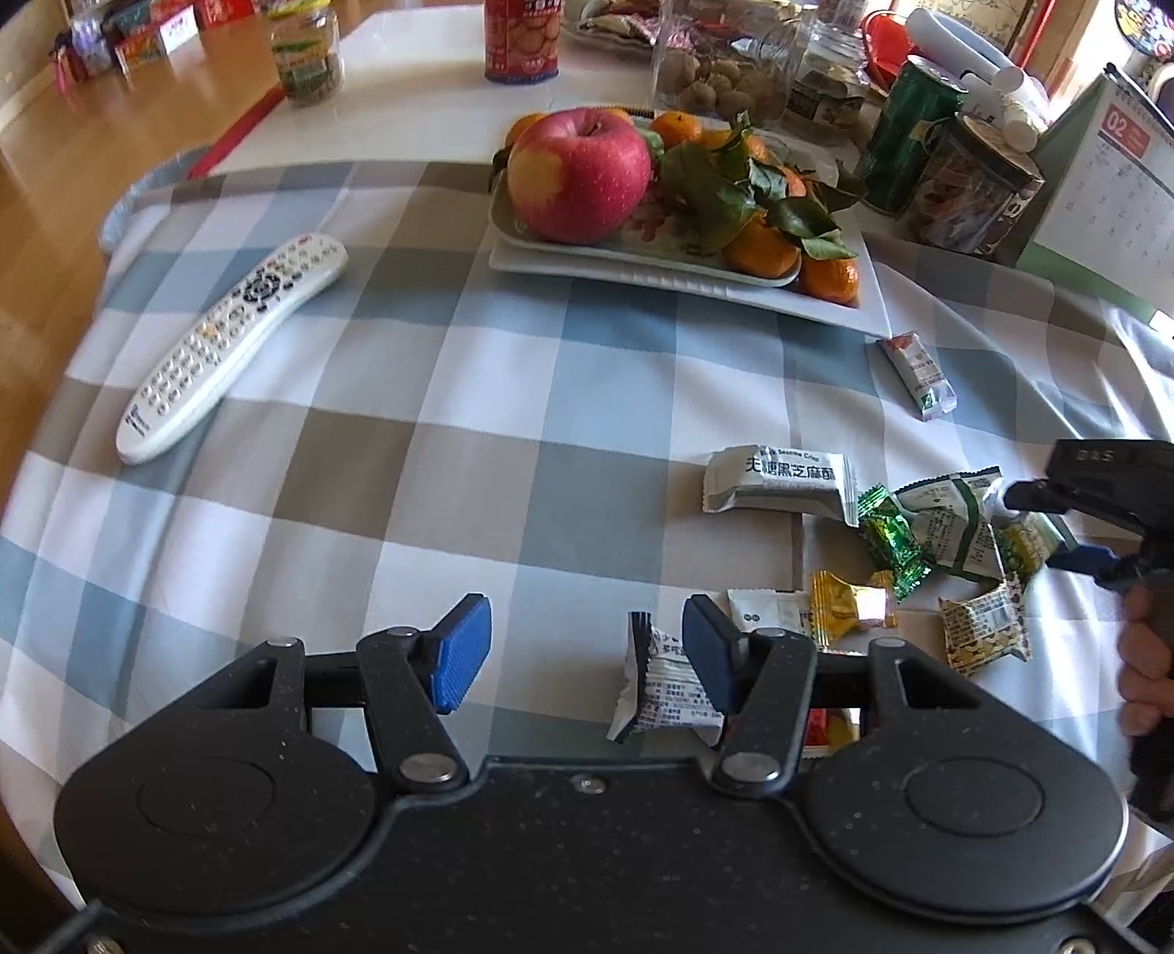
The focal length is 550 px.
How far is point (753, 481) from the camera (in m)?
0.239
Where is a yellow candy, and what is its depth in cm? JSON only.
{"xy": [852, 606], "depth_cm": 22.0}
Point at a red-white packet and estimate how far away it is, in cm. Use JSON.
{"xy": [918, 375], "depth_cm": 28.9}
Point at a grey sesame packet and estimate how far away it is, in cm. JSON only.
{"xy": [778, 481], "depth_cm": 23.9}
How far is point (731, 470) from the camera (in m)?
0.247
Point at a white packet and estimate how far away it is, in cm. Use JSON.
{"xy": [661, 683], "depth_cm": 19.3}
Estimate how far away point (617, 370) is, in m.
0.283
